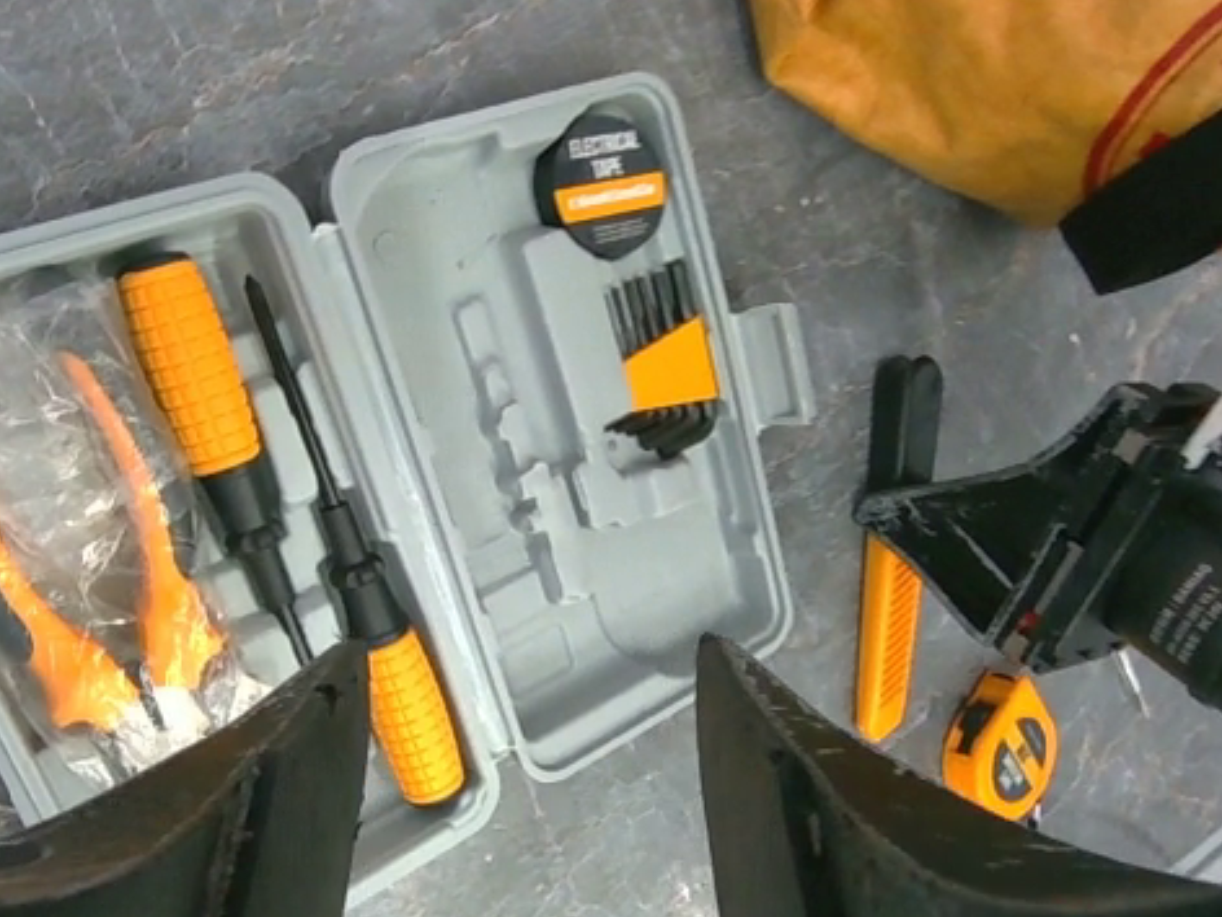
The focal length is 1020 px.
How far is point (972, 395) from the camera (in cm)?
44.7
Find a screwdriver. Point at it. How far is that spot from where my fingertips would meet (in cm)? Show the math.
Where the fingertips would meet: at (529, 668), depth ≈ 14.9 cm
Screwdriver: at (410, 711), depth ≈ 29.6 cm
Forward = object depth - fingertip depth = 29.6 - 14.9 = 14.7 cm
Right of the fingertips ≈ -3.7 cm
Down from the fingertips ≈ 3.2 cm
Total distance = √(forward² + right² + down²) = √(14.7² + (-3.7)² + 3.2²) = 15.5 cm
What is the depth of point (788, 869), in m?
0.10
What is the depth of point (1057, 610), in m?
0.33
